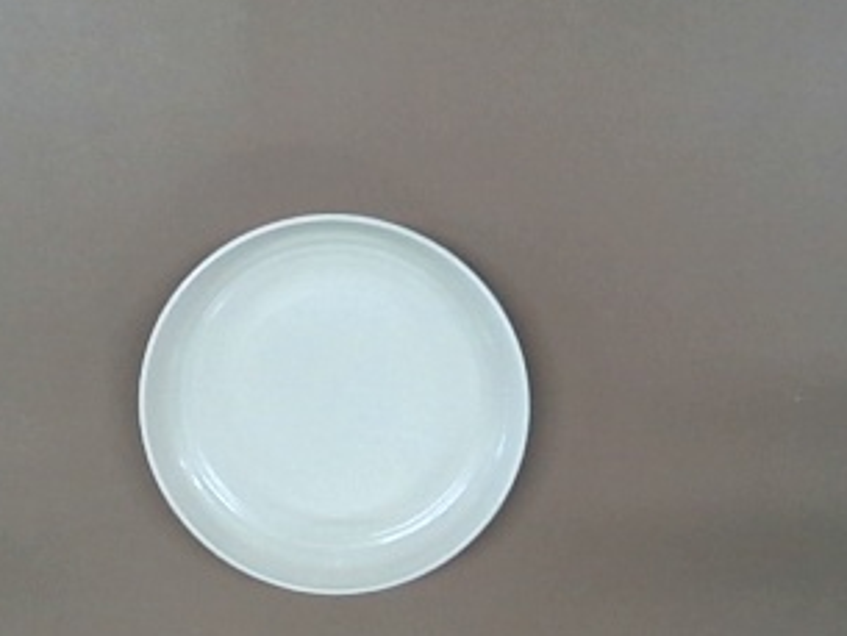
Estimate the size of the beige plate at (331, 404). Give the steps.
Actual span ≈ 19.9 cm
Edge pixels: (197, 266), (472, 541)
Apparent span = √((472 - 197)² + (541 - 266)²) = 389 px
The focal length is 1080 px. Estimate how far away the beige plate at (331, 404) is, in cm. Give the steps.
Distance = focal length × actual span / apparent span = 1080 × 19.9 / 389 = 55.2 cm
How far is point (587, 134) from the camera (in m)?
0.541
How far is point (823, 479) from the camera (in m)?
0.566
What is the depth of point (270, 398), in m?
0.567
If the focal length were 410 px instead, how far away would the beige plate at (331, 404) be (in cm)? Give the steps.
Distance = focal length × actual span / apparent span = 410 × 19.9 / 389 = 21.0 cm
